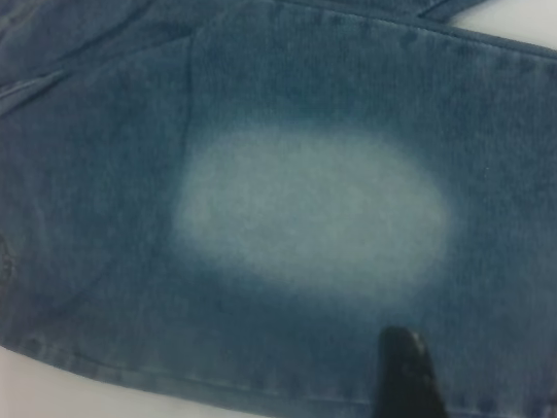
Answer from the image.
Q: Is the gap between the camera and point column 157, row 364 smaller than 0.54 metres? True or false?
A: True
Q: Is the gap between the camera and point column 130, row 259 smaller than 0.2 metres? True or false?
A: False
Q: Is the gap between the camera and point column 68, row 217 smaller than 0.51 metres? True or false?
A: True
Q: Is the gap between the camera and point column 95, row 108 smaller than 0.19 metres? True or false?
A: False
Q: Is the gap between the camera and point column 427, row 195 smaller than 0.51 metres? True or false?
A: True
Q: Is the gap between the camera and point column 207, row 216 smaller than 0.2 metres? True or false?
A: False
